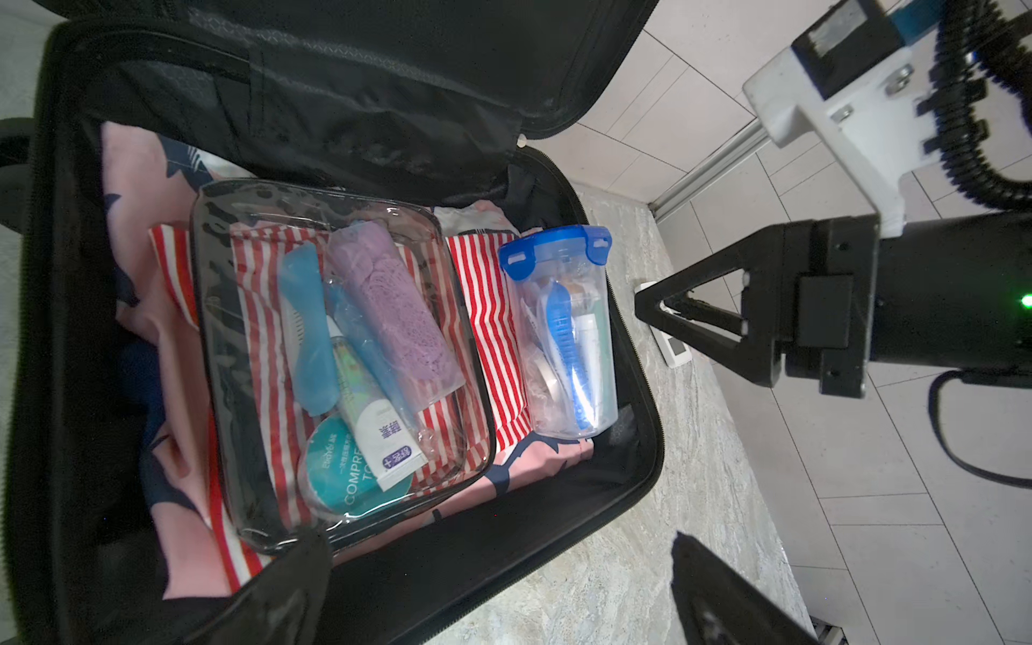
the blue-lidded container located at (553, 263) breadth	8cm.
the blue-lidded container located at (553, 263) z distance from camera	30cm.
